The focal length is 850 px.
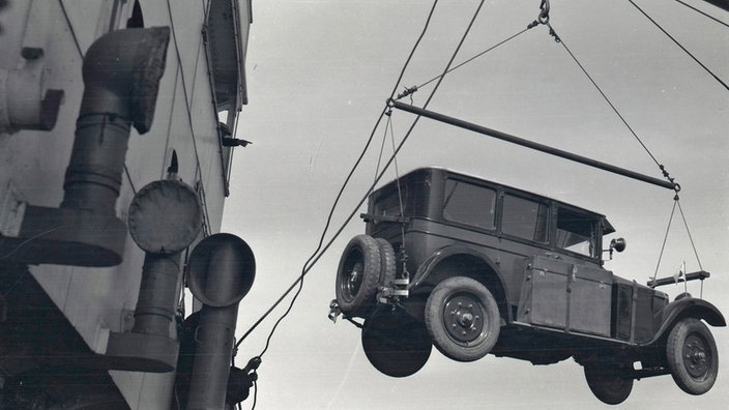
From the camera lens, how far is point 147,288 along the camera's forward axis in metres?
7.38

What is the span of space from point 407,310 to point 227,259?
2369 millimetres

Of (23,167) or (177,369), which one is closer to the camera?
(23,167)

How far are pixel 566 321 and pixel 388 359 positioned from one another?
266cm

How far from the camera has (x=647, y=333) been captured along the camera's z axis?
1227 centimetres

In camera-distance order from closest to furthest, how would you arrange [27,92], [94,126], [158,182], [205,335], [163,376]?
[27,92]
[94,126]
[158,182]
[205,335]
[163,376]

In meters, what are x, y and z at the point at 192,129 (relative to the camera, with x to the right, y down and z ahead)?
(-2.34, -1.02, 11.55)

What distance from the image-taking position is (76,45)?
5.89 m

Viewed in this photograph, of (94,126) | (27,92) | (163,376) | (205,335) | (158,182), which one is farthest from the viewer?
(163,376)

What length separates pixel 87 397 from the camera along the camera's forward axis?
839 centimetres

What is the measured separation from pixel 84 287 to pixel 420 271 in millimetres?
4728

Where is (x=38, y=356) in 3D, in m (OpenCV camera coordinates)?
(-2.73, 1.27, 7.12)

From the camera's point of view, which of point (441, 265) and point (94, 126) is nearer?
point (94, 126)

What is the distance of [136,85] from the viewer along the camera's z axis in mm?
5191

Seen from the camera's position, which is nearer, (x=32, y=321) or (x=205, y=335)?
(x=32, y=321)

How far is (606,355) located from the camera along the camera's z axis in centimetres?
1274

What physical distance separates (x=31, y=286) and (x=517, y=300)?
275 inches

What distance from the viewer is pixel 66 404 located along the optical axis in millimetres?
8328

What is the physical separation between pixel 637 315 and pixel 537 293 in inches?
82.2

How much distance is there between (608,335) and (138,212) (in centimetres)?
738

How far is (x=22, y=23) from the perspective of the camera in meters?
4.74

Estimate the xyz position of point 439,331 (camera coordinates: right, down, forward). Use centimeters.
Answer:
(88, 149, 995)

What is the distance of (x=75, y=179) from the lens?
17.0 feet
